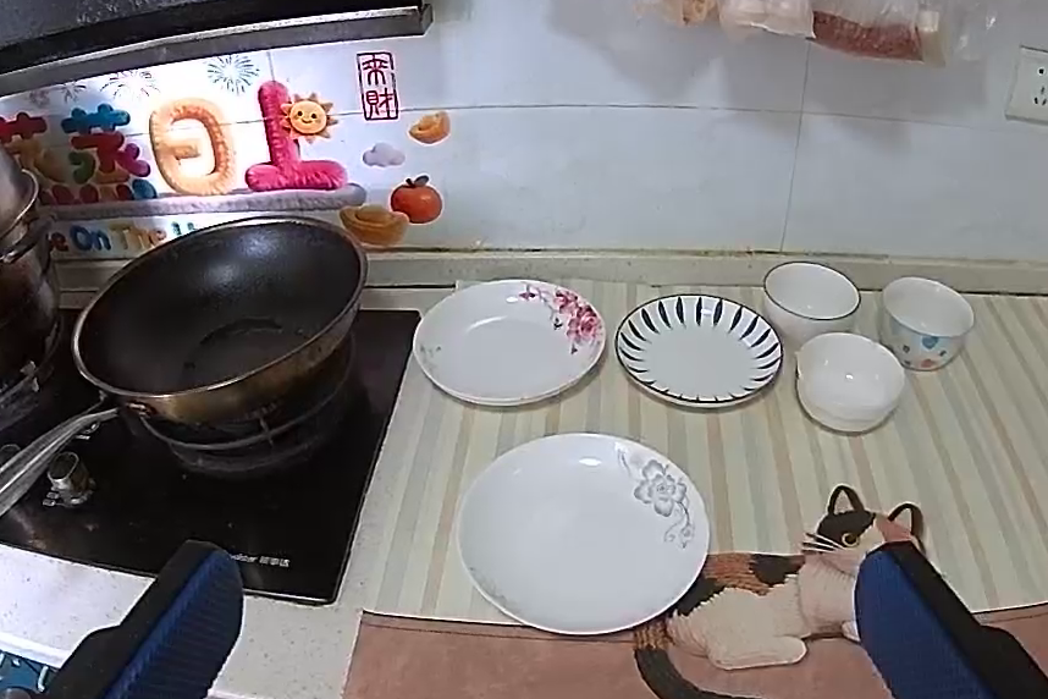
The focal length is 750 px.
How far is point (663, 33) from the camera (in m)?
0.728
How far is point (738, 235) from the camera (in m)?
0.876
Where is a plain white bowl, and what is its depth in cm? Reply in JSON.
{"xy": [849, 379], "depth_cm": 72.5}
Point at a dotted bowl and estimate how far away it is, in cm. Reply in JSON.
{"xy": [928, 322], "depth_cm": 79.2}
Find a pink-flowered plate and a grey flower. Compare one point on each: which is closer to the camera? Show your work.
Pink-flowered plate: at (507, 342), depth ~ 83.4 cm
Grey flower: at (584, 532), depth ~ 62.3 cm
Depths: 62.3 < 83.4
Closer to the camera: grey flower
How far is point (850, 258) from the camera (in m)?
0.880
